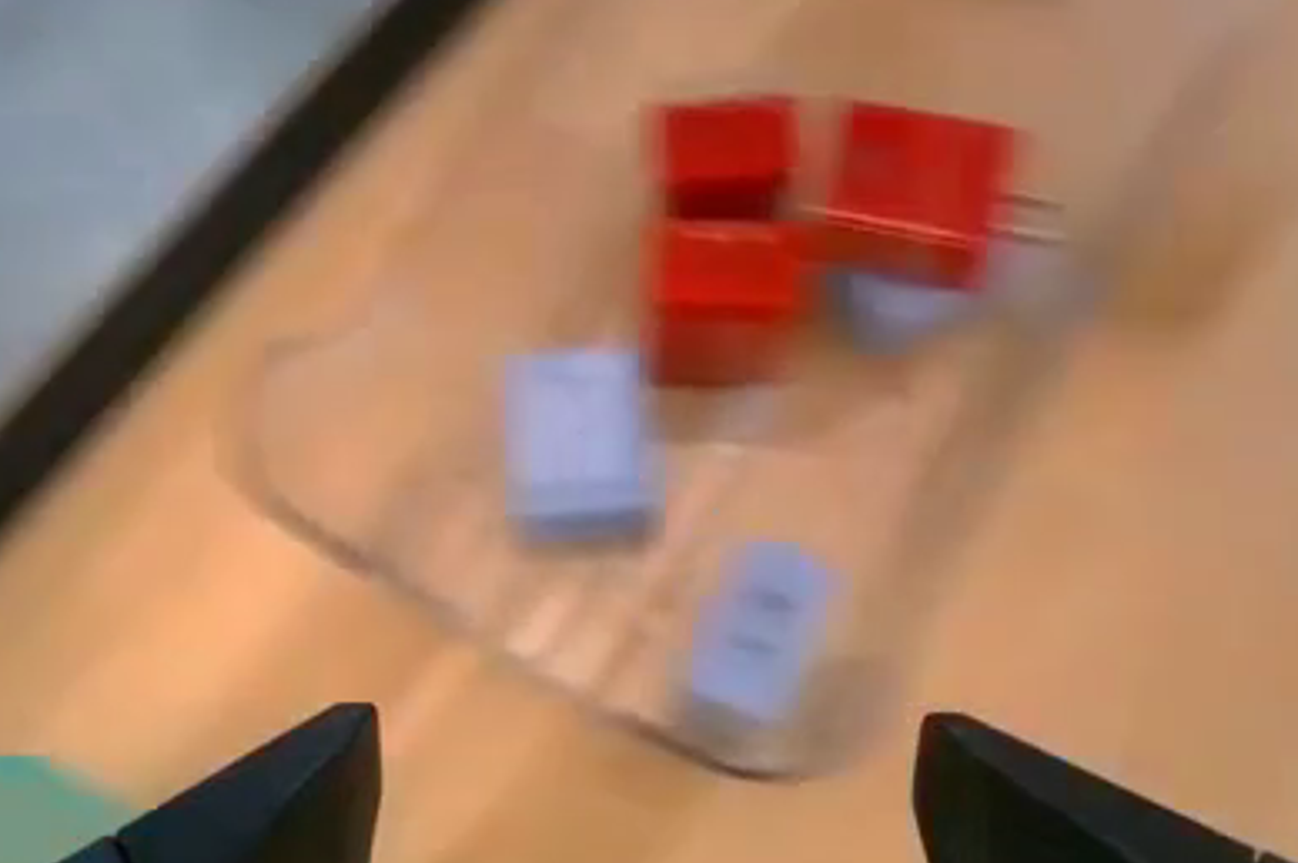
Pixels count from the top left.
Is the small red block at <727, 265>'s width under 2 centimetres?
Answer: No.
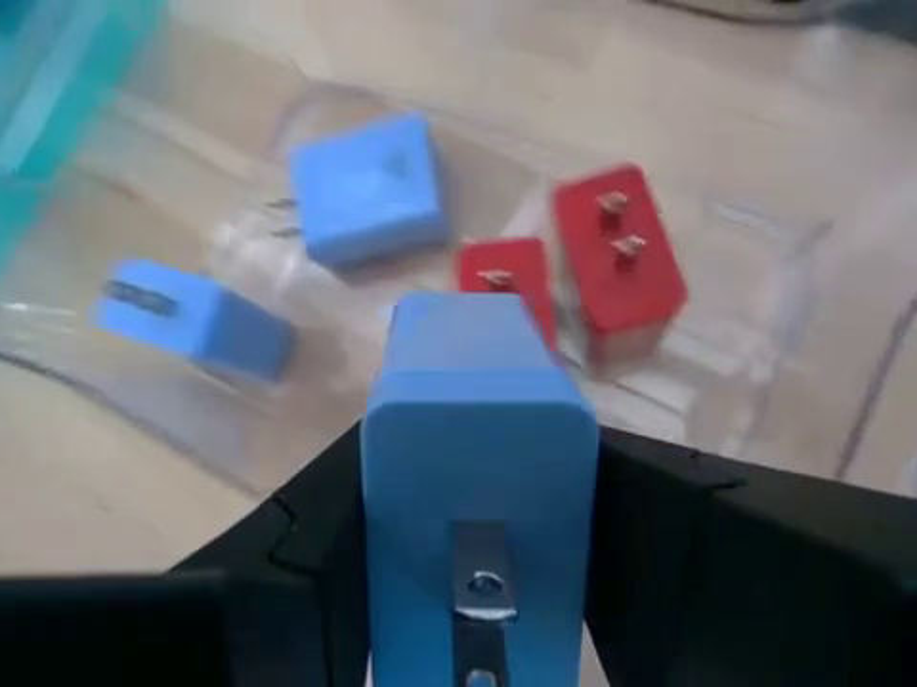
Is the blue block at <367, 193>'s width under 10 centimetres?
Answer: Yes.
